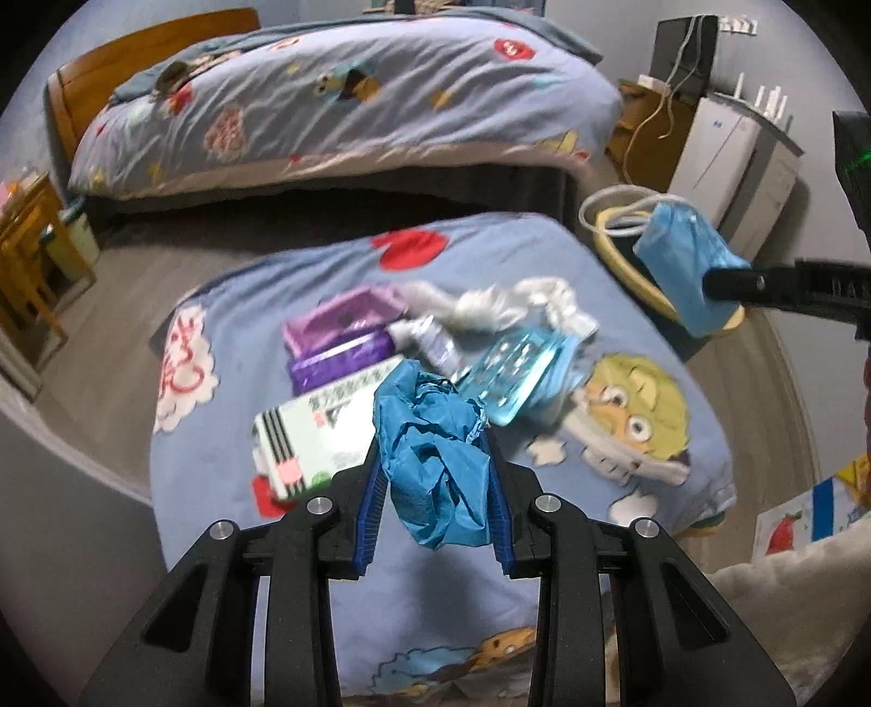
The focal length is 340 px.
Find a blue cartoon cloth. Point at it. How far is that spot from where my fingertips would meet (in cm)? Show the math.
Where the fingertips would meet: pixel (435, 446), depth ≈ 13.1 cm
Blue cartoon cloth: pixel (428, 430), depth ≈ 11.4 cm
Forward = object depth − fingertip depth = 11.4 − 13.1 = -1.7 cm
Right of the fingertips ≈ -0.2 cm
Down from the fingertips ≈ -1.0 cm
Straight-line distance = √(forward² + right² + down²) = √((-1.7)² + (-0.2)² + (-1.0)²) = 2.0 cm
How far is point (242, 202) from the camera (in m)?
0.874
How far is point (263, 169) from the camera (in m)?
0.594
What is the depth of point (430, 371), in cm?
28.2
